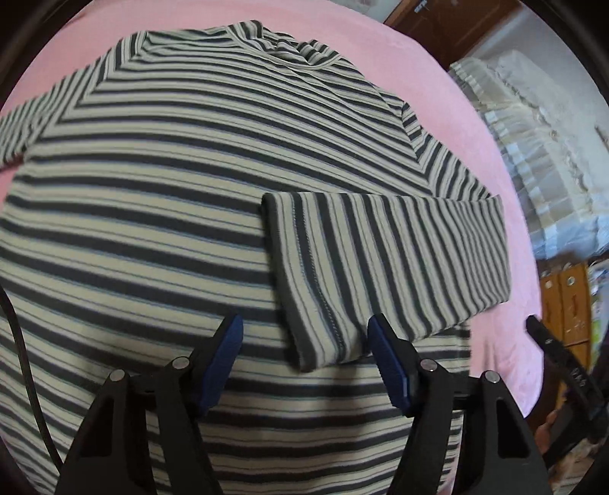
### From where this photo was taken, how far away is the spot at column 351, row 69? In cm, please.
20.3cm.

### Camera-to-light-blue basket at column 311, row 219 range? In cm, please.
I don't see the light-blue basket anywhere in the frame.

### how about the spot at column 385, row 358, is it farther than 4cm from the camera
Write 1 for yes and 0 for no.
1

